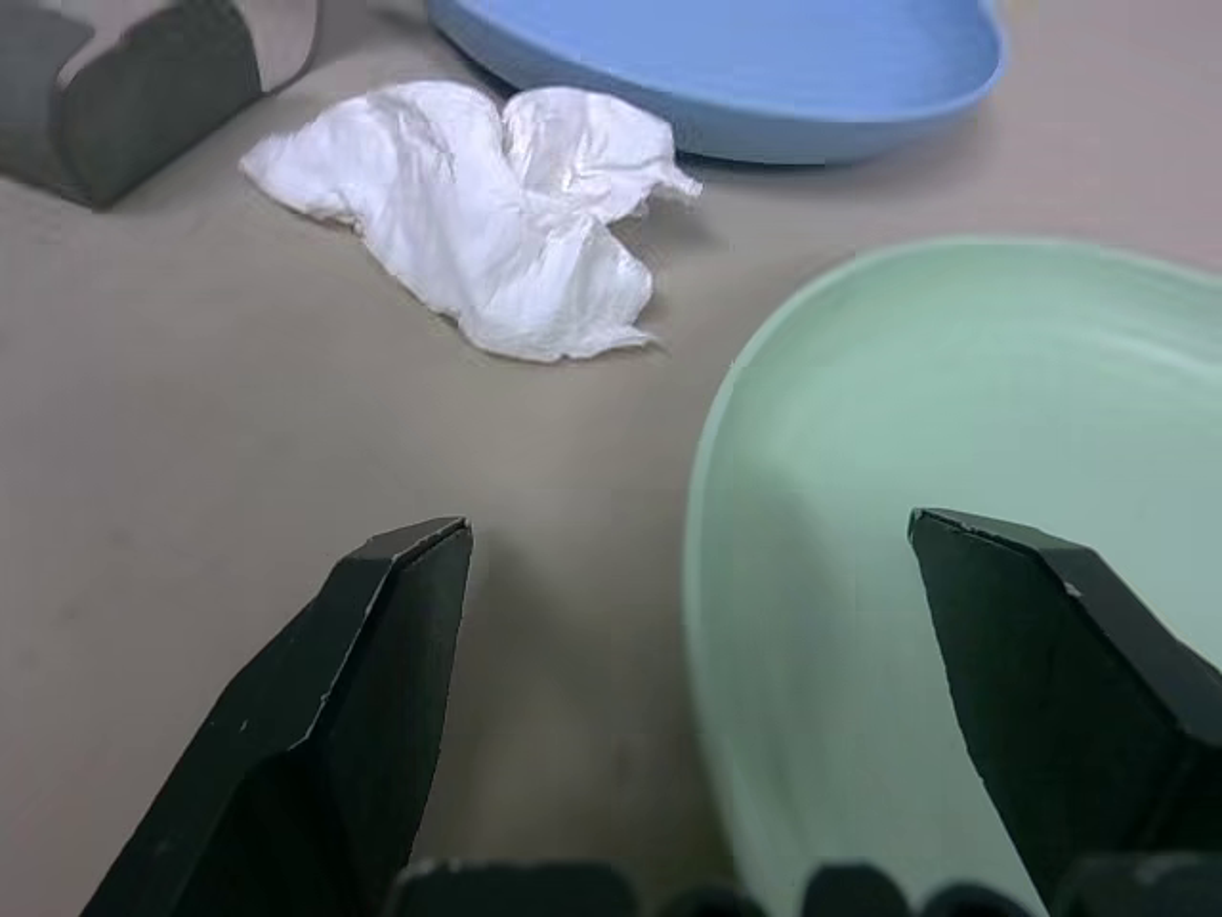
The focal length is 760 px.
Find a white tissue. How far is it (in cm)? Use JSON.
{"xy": [485, 205], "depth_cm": 13.5}
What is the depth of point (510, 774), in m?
0.097
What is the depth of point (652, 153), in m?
0.158
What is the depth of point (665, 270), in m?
0.168
